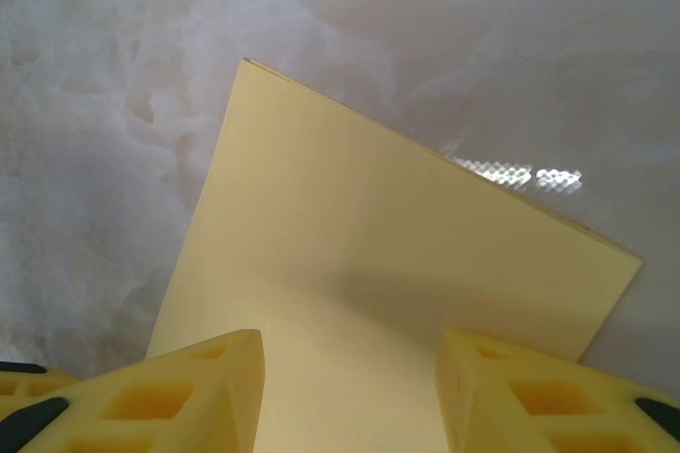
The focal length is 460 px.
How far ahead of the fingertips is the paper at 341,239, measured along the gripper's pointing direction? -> 2.0 centimetres
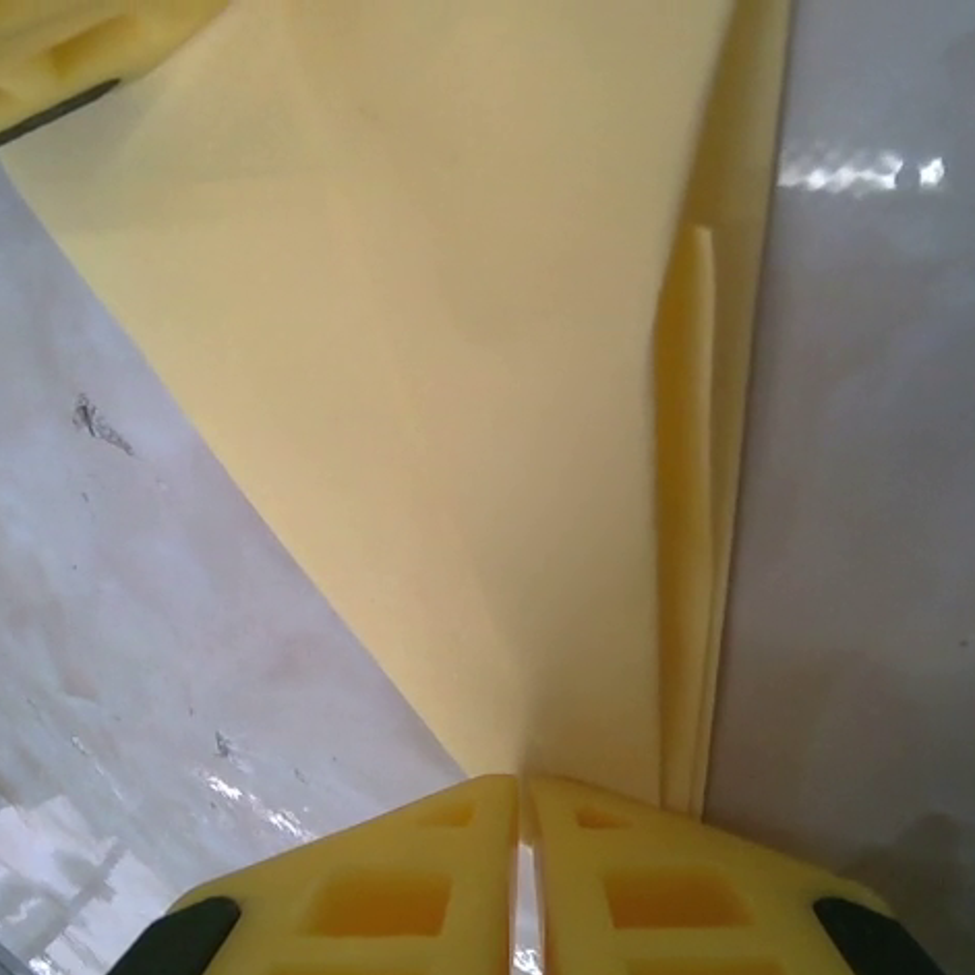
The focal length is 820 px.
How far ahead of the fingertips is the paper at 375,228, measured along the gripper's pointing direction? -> 1.1 centimetres
